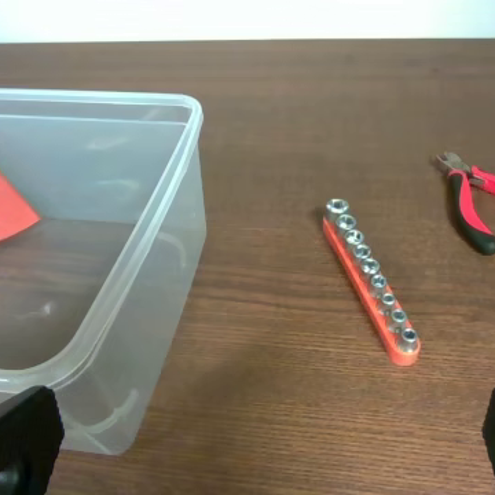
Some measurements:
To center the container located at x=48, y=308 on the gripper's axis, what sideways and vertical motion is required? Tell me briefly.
Go 14.1 centimeters to the left and 8.4 centimeters down.
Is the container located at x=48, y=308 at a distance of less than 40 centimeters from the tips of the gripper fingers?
Yes
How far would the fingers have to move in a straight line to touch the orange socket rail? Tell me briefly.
The fingertips are 16.5 centimeters from the orange socket rail.
